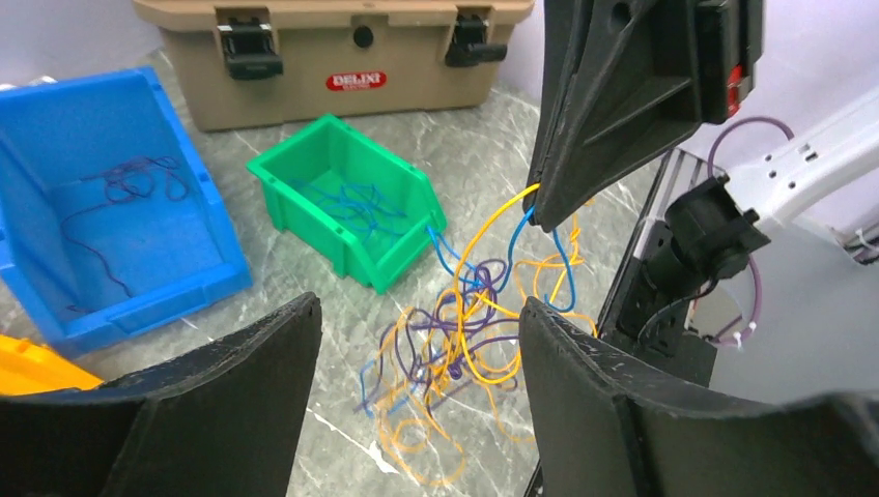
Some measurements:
Q: how far ahead along the gripper direction is the blue bin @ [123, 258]
A: Roughly 189 millimeters.
Q: From the wrist camera, does the blue bin show up left or right of the gripper?
A: Hmm, left.
